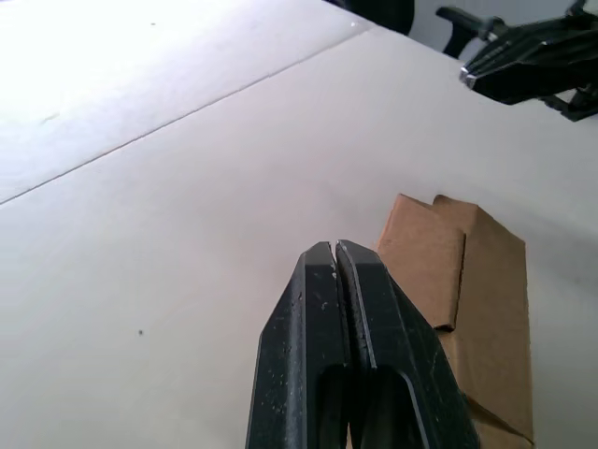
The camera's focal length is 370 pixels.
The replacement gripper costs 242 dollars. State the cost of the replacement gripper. 242 dollars
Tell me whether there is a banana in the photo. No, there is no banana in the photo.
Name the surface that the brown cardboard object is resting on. a white tabletop
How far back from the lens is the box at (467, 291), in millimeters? 136
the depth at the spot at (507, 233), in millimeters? 171
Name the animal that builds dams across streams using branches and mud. the beaver
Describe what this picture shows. A black gripper points toward a brown cardboard box on a white surface, with another black mechanical part at the upper right.
